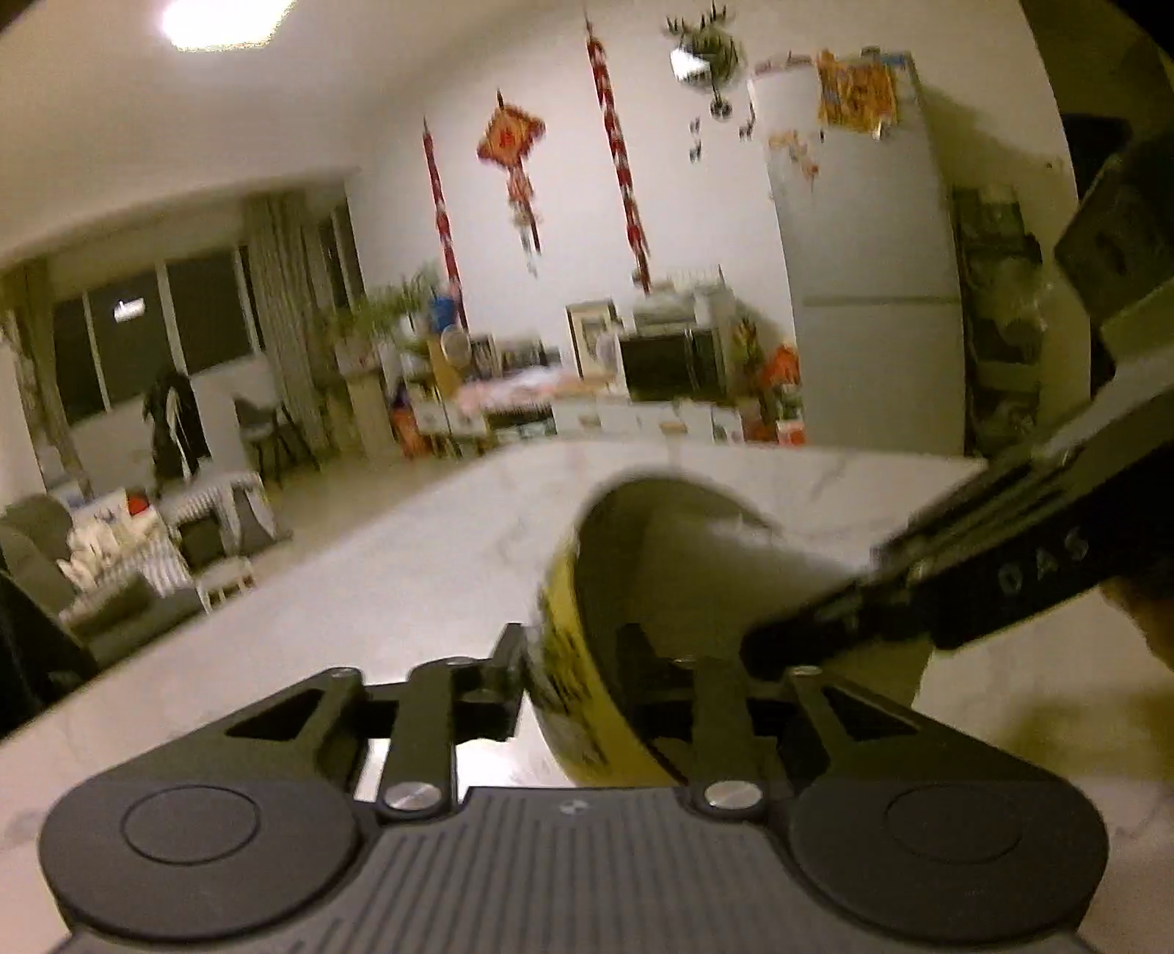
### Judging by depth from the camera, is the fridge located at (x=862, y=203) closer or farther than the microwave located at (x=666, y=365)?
closer

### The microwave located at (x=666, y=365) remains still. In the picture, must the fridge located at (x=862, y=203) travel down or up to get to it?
down

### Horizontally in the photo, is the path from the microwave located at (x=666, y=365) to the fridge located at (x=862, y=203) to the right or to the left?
right

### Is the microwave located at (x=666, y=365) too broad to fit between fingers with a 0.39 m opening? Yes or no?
no

